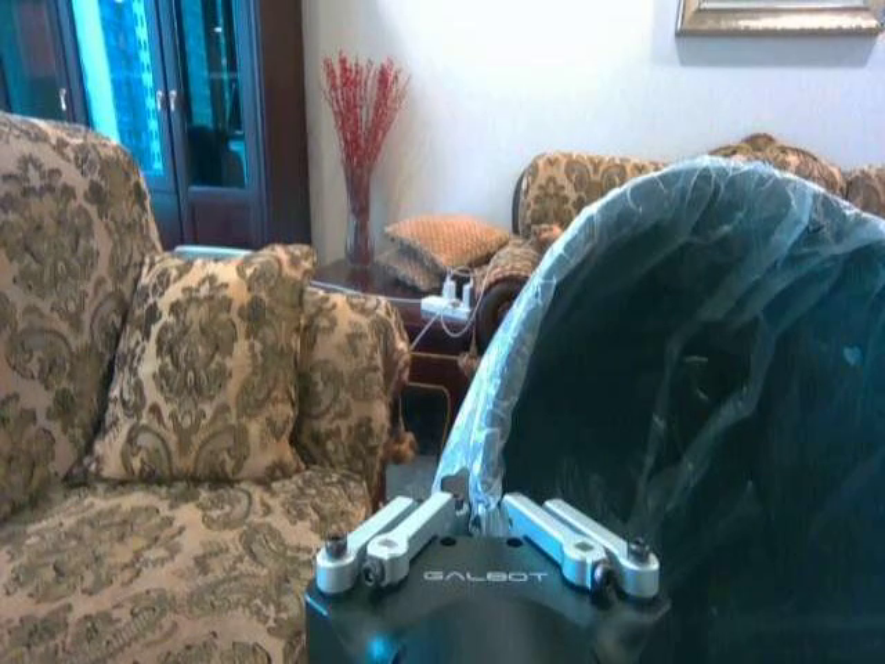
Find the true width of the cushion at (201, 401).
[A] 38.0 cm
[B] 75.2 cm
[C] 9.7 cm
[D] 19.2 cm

A

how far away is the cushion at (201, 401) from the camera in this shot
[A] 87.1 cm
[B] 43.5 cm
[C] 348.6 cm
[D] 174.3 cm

A

